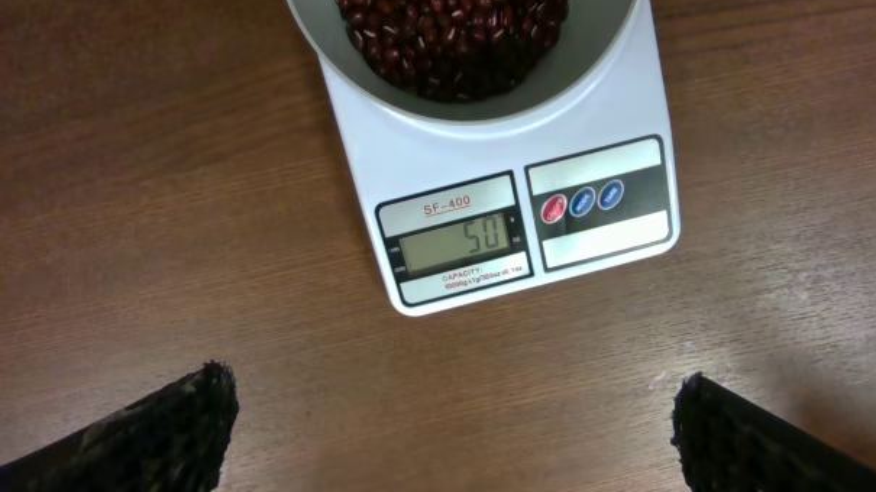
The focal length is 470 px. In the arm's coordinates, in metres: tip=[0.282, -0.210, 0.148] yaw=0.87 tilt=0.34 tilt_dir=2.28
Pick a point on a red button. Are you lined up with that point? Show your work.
Red button: pixel (555, 207)
Where the gripper would land: (447, 266)
Gap right in the image ≈ 0.052 m
Gap up in the image ≈ 0.030 m
Image right, in the arm's axes = (cos(yaw), sin(yaw)) = (cos(0.87), sin(0.87)) = (0.645, 0.764)
Image up, in the arm's axes = (-sin(yaw), cos(yaw)) = (-0.764, 0.645)
Move = gap right · image right + gap up · image up = 0.052 · (0.645, 0.764) + 0.030 · (-0.764, 0.645) = (0.011, 0.059) m
Target = tip + move = (0.282, -0.210) + (0.011, 0.059) = (0.293, -0.151) m
Length of the move = √(0.011² + 0.059²) = 0.060 m
Lined up (within 0.02 m)? 0.060 ≥ 0.02, so no
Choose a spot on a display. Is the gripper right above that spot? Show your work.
Display: pixel (474, 238)
Where the gripper would land: (447, 266)
Gap right in the image ≈ 0.013 m
Gap up in the image ≈ 0.015 m
Image right, in the arm's axes = (cos(yaw), sin(yaw)) = (cos(0.87), sin(0.87)) = (0.645, 0.764)
Image up, in the arm's axes = (-sin(yaw), cos(yaw)) = (-0.764, 0.645)
Move = gap right · image right + gap up · image up = 0.013 · (0.645, 0.764) + 0.015 · (-0.764, 0.645) = (-0.003, 0.020) m
Target = tip + move = (0.282, -0.210) + (-0.003, 0.020) = (0.279, -0.190) m
Length of the move = √((-0.003)² + 0.020²) = 0.02022 m
Lined up (within 0.02 m)? 0.02022 ≥ 0.02, so no
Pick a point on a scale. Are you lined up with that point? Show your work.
Scale: pixel (519, 203)
Where the gripper would land: (447, 266)
Gap right in the image ≈ 0.035 m
Gap up in the image ≈ 0.032 m
Image right, in the arm's axes = (cos(yaw), sin(yaw)) = (cos(0.87), sin(0.87)) = (0.645, 0.764)
Image up, in the arm's axes = (-sin(yaw), cos(yaw)) = (-0.764, 0.645)
Move = gap right · image right + gap up · image up = 0.035 · (0.645, 0.764) + 0.032 · (-0.764, 0.645) = (-0.002, 0.047) m
Target = tip + move = (0.282, -0.210) + (-0.002, 0.047) = (0.280, -0.163) m
Length of the move = √((-0.002)² + 0.047²) = 0.047 m
Lined up (within 0.02 m)? 0.047 ≥ 0.02, so no
